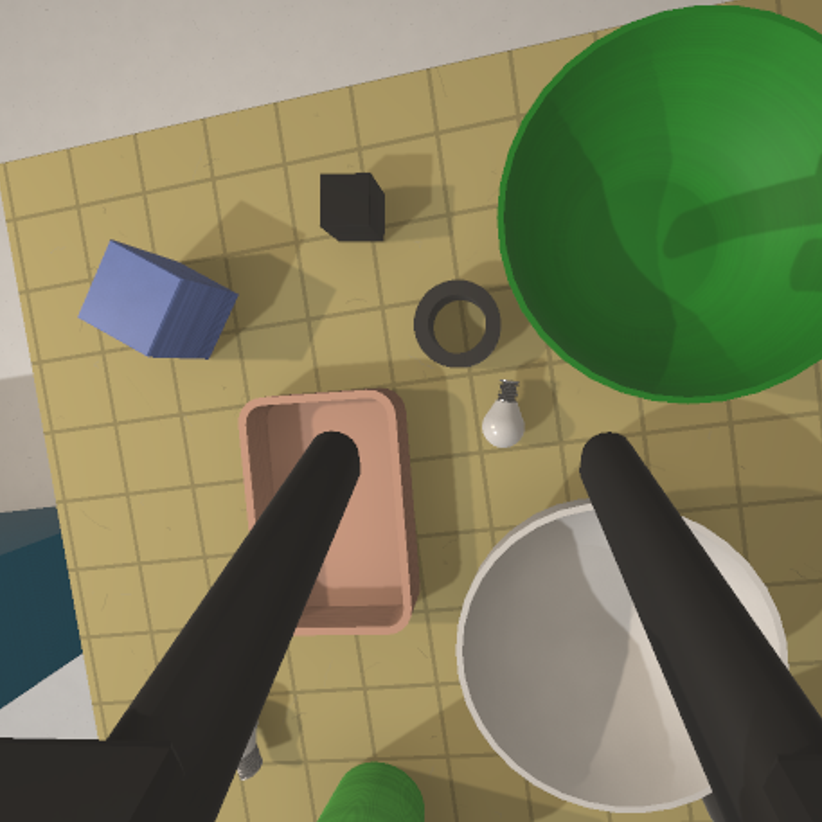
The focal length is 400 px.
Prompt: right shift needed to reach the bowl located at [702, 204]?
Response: yes

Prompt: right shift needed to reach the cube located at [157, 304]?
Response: no

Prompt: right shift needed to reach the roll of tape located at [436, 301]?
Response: no

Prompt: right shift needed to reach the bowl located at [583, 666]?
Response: yes

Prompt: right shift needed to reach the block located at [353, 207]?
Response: no

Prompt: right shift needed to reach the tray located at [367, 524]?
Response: no

